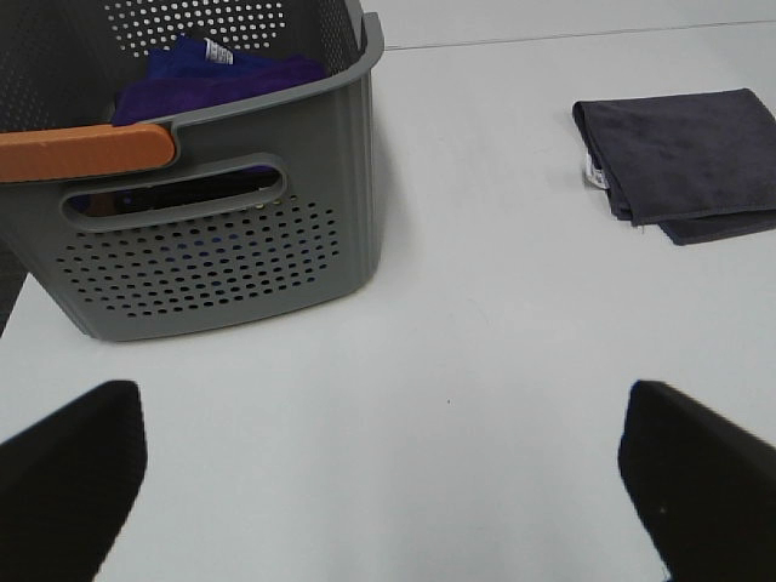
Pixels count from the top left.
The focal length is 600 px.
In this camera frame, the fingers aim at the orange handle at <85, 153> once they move up.
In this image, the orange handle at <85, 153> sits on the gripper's left.
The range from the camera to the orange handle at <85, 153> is 0.269 meters.
